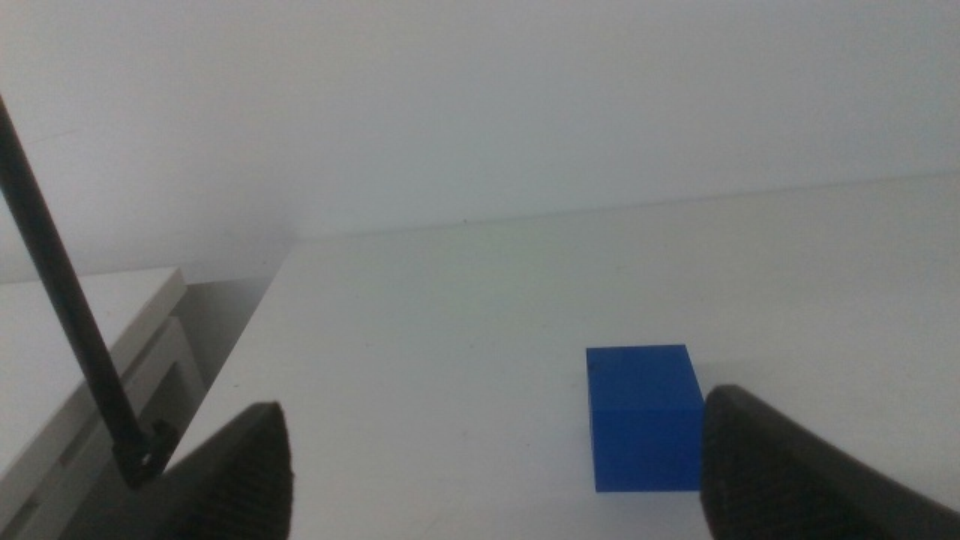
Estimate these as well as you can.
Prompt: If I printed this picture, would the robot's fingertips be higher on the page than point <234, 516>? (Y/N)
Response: Y.

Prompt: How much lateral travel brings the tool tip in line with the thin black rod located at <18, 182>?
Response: Relative to the jaws, the side-to-side position of the thin black rod located at <18, 182> is 10.2 in to the left.

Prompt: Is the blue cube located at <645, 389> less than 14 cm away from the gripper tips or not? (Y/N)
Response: N

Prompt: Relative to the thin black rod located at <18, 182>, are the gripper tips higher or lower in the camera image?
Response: The gripper tips are lower in the camera image.

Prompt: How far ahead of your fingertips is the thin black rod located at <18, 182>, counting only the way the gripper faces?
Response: The fingertips would draw even with the thin black rod located at <18, 182> after a forward move of 10.8 in.

